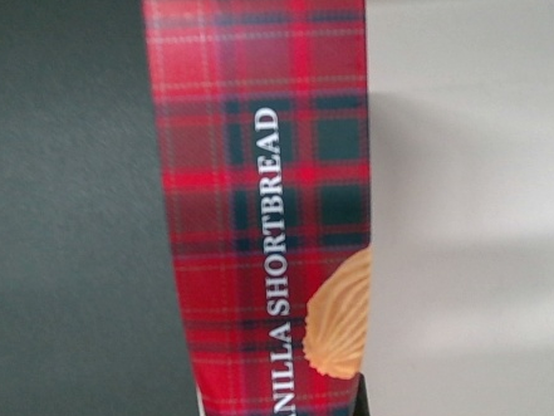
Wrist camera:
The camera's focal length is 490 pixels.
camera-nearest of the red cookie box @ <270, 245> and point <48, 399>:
the red cookie box @ <270, 245>
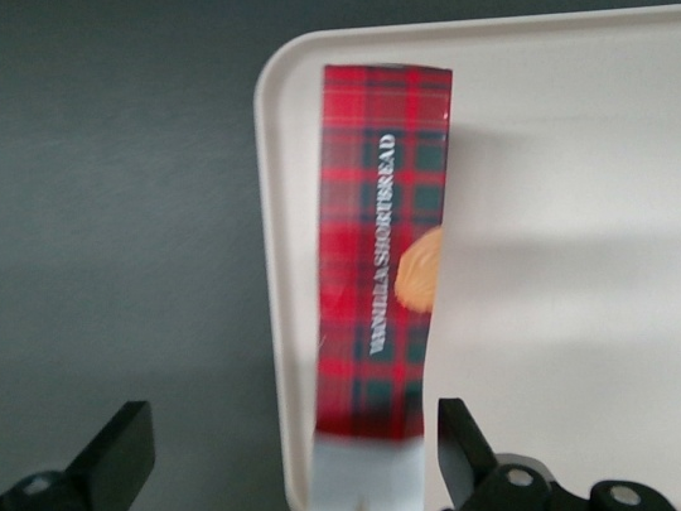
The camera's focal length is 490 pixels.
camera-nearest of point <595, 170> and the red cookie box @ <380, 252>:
the red cookie box @ <380, 252>
